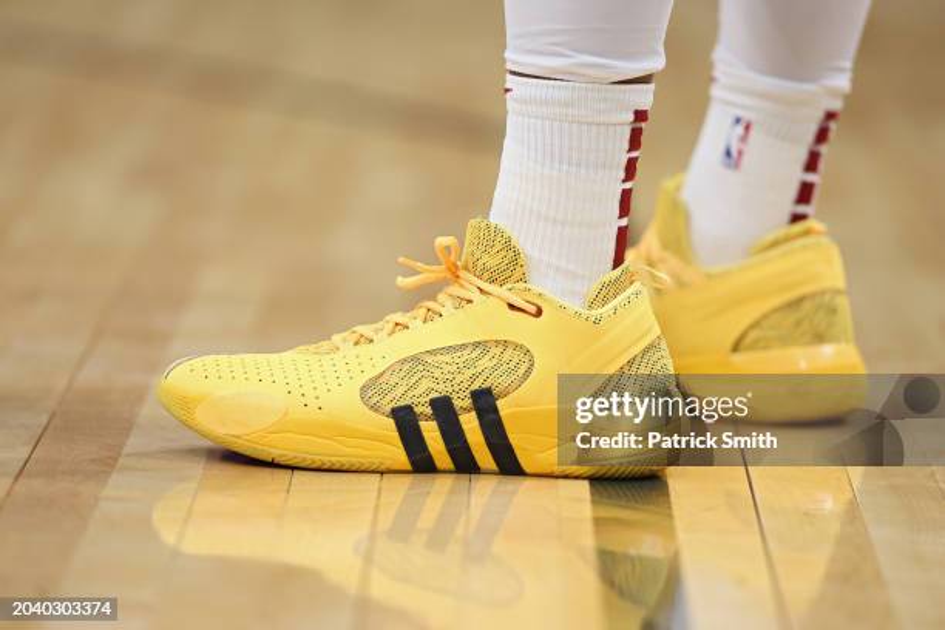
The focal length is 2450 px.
Let me know whether the yellow basketball sneaker at (433,377) exceeds 0.97 feet in width. Format: JSON
=> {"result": false}
Depth reading at the yellow basketball sneaker at (433,377)? In feet, please. Round it. Format: JSON
=> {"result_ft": 5}
the white crew sock at (570,178) broader than 0.4 feet
Format: JSON
=> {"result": false}
Camera distance of the white crew sock at (570,178)? In feet, please. Round it. Format: JSON
=> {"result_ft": 5}
